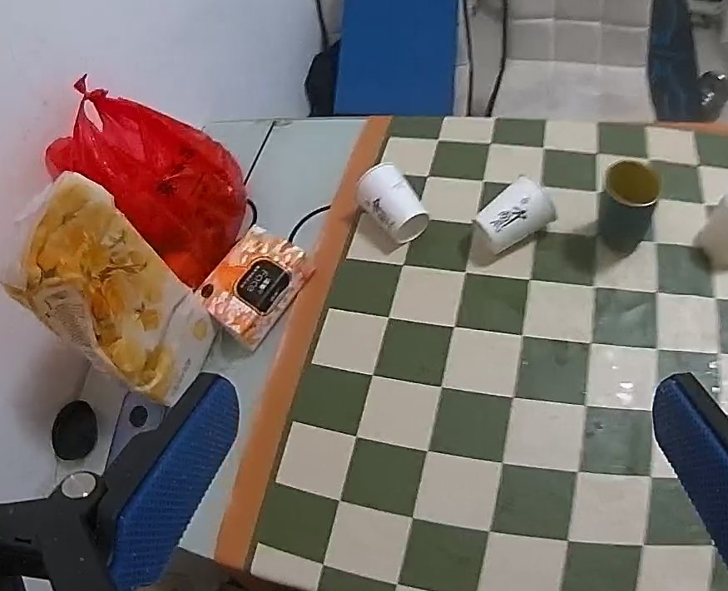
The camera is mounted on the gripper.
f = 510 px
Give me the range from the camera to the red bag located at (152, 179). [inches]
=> 24.1 inches
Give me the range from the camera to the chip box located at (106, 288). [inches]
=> 19.8 inches
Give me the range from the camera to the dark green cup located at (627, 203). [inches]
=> 20.2 inches
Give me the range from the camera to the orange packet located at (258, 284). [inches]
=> 25.1 inches
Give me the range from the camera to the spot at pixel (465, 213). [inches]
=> 27.0 inches
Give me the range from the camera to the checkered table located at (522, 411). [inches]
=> 21.2 inches
